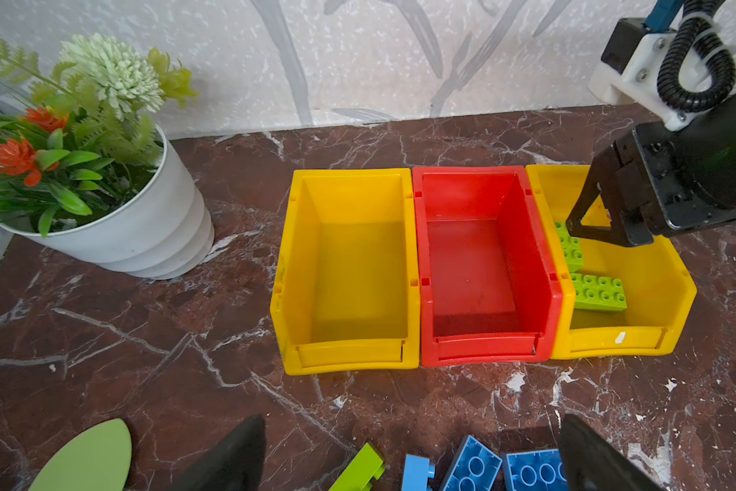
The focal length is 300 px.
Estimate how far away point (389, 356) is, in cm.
26.6
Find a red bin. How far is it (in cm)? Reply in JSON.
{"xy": [487, 175], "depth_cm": 31.2}
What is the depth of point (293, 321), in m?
0.265
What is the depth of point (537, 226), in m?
0.282
